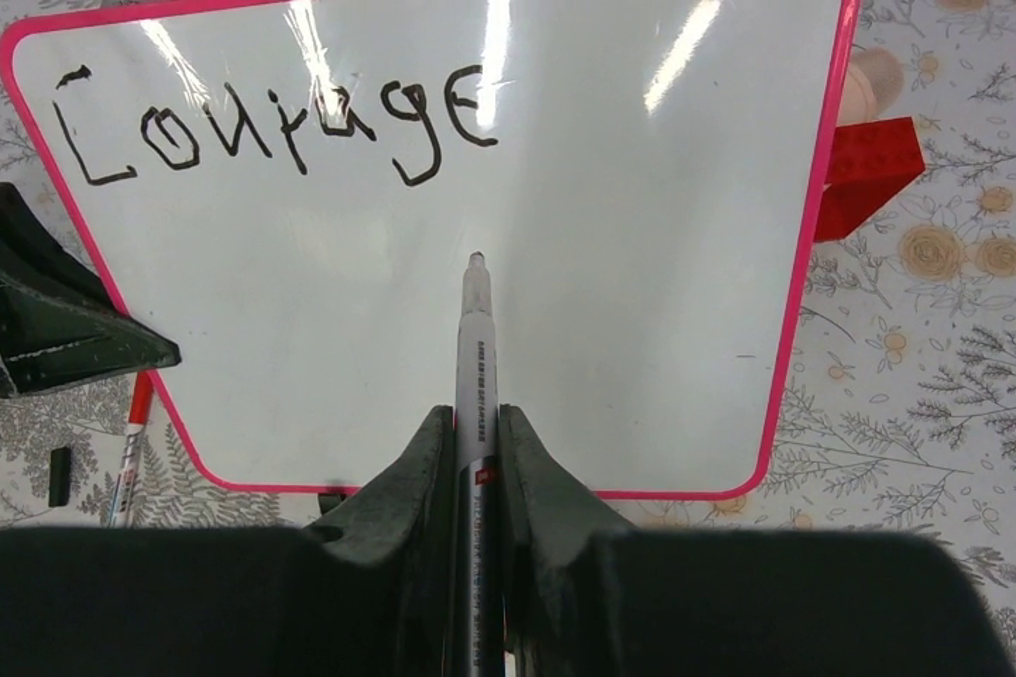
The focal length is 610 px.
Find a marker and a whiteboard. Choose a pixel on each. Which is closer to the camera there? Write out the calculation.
Marker: at (476, 487), depth ≈ 11.9 cm
Whiteboard: at (297, 147), depth ≈ 26.8 cm
Depths: 11.9 < 26.8
Answer: marker
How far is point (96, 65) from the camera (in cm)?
25.7
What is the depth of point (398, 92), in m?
0.251
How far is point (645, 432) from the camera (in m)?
0.336
